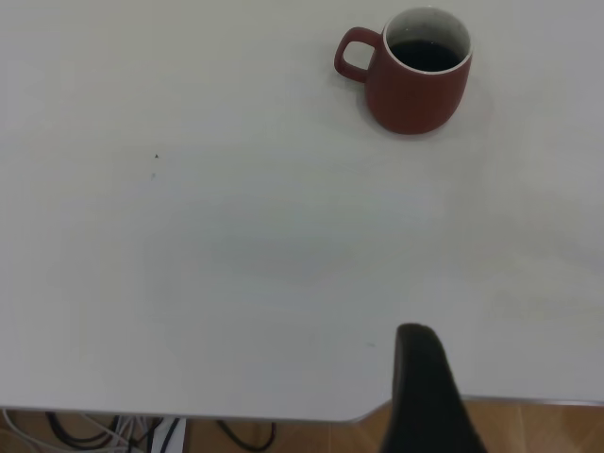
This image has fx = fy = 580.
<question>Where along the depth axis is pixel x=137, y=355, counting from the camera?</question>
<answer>47cm</answer>
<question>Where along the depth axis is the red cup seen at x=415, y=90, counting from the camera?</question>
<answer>50cm</answer>
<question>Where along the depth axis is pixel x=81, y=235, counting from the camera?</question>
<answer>51cm</answer>
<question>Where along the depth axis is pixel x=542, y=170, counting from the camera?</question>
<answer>56cm</answer>
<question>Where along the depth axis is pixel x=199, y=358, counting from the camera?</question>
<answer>47cm</answer>
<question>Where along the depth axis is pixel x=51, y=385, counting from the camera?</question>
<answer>46cm</answer>
